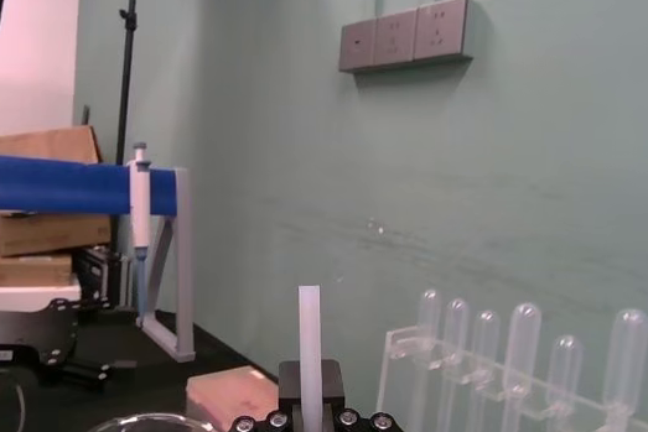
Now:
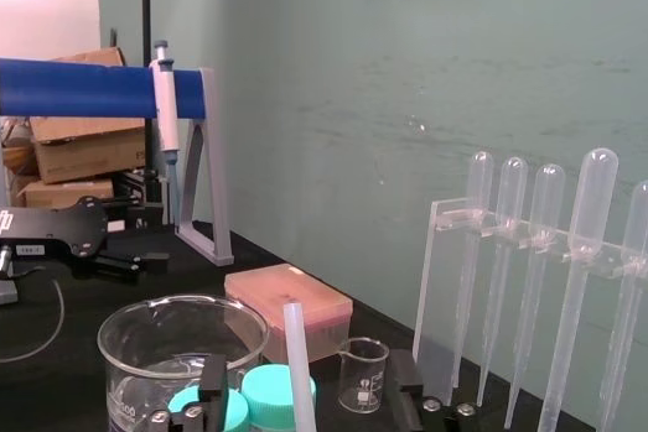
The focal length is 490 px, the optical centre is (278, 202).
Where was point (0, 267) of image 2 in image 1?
out of view
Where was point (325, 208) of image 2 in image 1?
[286, 300]
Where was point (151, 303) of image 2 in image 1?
[121, 421]
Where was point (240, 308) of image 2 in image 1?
[210, 430]
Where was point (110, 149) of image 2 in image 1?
[73, 224]
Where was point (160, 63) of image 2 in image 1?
[137, 164]
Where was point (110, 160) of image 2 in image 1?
[72, 235]
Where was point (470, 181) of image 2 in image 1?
[420, 314]
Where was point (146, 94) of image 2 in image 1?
[121, 192]
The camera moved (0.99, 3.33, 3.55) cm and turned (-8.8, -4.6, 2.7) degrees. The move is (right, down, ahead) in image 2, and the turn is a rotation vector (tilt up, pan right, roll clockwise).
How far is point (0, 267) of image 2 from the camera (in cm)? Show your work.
Same point in image 1: out of view, so can't triangulate
Depth ≈ 37.1 cm
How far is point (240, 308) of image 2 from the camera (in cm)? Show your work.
Same point in image 1: (210, 430)
Lens distortion: small
Without the rotation = (210, 430) rotated by (8.8, 4.6, -2.7) degrees = (261, 345)
Disparity in y = 345 - 308 = 37 px
Pixels from centre = 345 - 202 = 143 px
Depth = (focal length × move down - pixels from centre × move ahead) / disparity = (490 × 3.33 - 143 × 3.55) / 37 = (1631.7 - 507.65) / 37 = 1124.05 / 37 = 30.4 cm
